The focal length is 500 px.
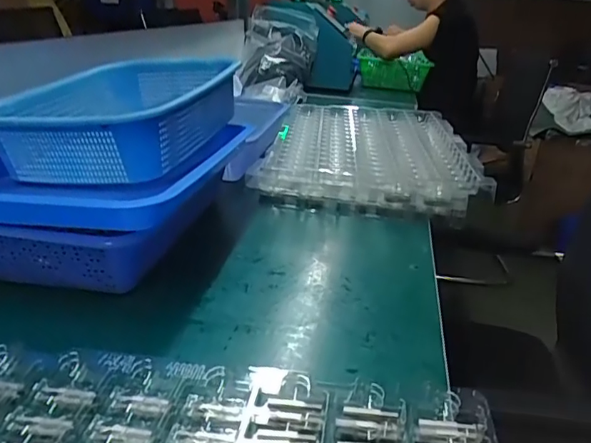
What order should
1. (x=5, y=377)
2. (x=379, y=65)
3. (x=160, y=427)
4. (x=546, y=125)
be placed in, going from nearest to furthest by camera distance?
(x=160, y=427) < (x=5, y=377) < (x=379, y=65) < (x=546, y=125)

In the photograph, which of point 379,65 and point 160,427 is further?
point 379,65

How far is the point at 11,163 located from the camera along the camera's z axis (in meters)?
0.607

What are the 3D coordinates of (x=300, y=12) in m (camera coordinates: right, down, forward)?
(0.020, -0.686, 1.661)

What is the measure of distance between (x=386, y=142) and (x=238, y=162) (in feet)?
0.945

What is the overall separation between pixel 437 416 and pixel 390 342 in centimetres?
11.2

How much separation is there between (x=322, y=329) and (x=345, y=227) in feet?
0.912

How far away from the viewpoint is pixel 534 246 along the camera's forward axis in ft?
3.312

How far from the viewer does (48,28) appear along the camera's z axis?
2471 millimetres

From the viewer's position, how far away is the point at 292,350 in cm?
48.4

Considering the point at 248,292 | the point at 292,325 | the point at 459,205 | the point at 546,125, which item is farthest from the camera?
the point at 546,125

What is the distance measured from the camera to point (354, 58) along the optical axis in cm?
195.4

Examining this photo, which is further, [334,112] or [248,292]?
[334,112]

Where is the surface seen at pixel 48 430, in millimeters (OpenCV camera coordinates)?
(-178, 152, 387)

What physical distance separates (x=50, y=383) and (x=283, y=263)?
11.42 inches

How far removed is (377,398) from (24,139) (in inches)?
18.16

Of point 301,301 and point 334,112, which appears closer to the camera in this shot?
point 301,301

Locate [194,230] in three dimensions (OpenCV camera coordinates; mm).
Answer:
(-158, 14, 821)

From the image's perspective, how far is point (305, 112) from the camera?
3.822ft

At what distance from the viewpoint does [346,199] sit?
2.553ft

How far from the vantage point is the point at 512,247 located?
1.045 m

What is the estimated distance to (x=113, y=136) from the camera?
1.817ft

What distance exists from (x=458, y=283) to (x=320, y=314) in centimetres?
173.2
